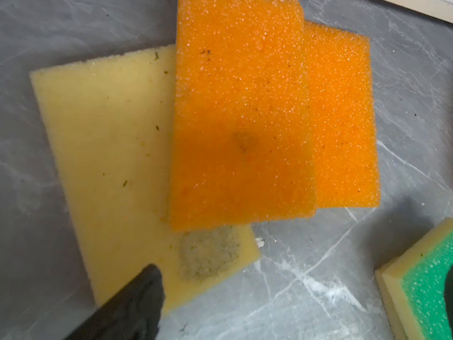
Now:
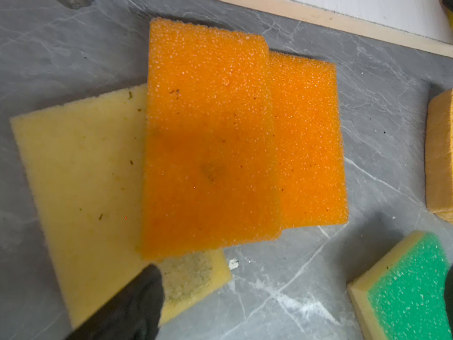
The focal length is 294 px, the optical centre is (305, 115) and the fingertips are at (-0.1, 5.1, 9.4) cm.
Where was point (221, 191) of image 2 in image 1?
[254, 163]
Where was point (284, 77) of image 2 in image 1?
[316, 48]
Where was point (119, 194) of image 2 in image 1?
[144, 160]
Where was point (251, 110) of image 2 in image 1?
[285, 78]
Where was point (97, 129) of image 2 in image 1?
[121, 90]
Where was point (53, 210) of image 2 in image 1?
[75, 174]
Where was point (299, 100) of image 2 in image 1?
[331, 74]
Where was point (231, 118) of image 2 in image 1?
[264, 85]
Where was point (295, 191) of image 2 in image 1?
[326, 169]
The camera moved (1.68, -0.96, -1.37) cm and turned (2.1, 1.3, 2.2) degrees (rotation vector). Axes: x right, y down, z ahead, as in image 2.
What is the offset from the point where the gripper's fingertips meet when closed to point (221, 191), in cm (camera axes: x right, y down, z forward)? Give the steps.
Match in image 1: (254, 163)
Lens distortion: small
Corrected for the turn = (254, 163) rotated by (-2.1, -1.3, -2.2) degrees = (249, 176)
Shift in x = 249 - 221 = 28 px
Pixels from centre = 249 - 305 = -56 px
Depth = (focal length * move right - pixels from centre * move ahead) / shift = (294 * 1.68 - (-56) * (-1.37)) / 28 = (493.92 - 76.72) / 28 = 417.2 / 28 = 14.9 cm
Right of the camera ~ -4.2 cm
Down from the camera ~ 3.6 cm
Offset = (right, down, depth) - fingertips = (-4.2, 3.6, 14.9) - (-0.1, 5.1, 9.4) = (-4.1, -1.5, 5.5) cm
Is that point where the fingertips would close? no
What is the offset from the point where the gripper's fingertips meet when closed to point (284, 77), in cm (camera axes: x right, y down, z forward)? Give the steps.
Match in image 1: (316, 48)
Lens distortion: small
Corrected for the turn = (316, 48) rotated by (-2.1, -1.3, -2.2) degrees = (307, 59)
Shift in x = 307 - 284 = 23 px
Pixels from centre = 307 - 305 = 2 px
Depth = (focal length * move right - pixels from centre * move ahead) / shift = (294 * 1.68 - 2 * (-1.37)) / 23 = (493.92 - (-2.74)) / 23 = 496.66 / 23 = 21.6 cm
Right of the camera ~ -1.5 cm
Down from the camera ~ -2.6 cm
Offset = (right, down, depth) - fingertips = (-1.5, -2.6, 21.6) - (-0.1, 5.1, 9.4) = (-1.4, -7.7, 12.2) cm
Is that point where the fingertips would close? no
